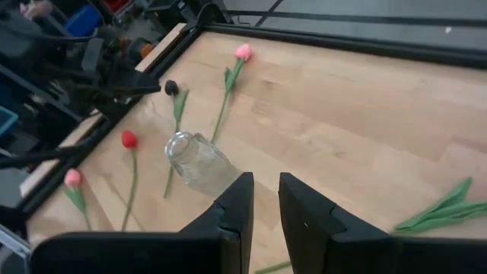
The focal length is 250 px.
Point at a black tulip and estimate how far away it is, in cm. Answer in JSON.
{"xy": [171, 88], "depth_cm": 62.8}
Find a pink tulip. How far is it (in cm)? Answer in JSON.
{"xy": [244, 50], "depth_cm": 57.2}
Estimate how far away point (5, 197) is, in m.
2.561
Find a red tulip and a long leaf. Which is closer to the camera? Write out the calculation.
Red tulip: pixel (129, 138), depth: about 58.4 cm
Long leaf: pixel (457, 195), depth: about 27.0 cm
Depths: 27.0 < 58.4
Answer: long leaf
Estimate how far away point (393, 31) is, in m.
1.561
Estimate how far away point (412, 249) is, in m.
0.035
